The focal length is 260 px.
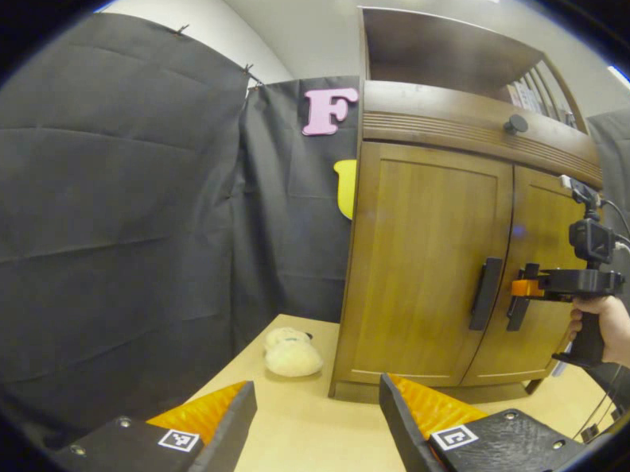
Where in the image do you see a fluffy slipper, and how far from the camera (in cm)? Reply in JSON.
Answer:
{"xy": [292, 354], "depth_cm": 54.5}

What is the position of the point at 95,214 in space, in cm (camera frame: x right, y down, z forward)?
(-64.6, -8.8, 54.1)

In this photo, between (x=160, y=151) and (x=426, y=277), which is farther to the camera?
(x=160, y=151)

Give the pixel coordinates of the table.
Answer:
(309, 457)

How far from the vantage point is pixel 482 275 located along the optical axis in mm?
353

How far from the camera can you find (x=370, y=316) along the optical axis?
0.42 m

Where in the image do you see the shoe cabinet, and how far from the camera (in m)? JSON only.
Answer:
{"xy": [437, 266], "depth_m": 0.388}

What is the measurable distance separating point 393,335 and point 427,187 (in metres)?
0.30

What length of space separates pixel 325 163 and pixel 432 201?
794 millimetres

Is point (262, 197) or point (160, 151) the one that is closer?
point (160, 151)

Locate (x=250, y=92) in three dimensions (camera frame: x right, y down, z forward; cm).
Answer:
(-35.3, -93.7, 120.4)

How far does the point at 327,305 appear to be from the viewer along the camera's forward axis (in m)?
1.08

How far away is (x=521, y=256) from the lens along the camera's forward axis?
13.36 inches

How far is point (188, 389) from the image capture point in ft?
2.65

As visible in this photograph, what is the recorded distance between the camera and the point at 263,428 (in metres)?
0.36

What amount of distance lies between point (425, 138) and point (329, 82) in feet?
3.67

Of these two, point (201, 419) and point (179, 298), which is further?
point (179, 298)

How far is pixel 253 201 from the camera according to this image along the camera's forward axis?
1.16m

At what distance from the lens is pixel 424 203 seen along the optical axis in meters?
0.39

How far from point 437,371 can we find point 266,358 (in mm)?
398
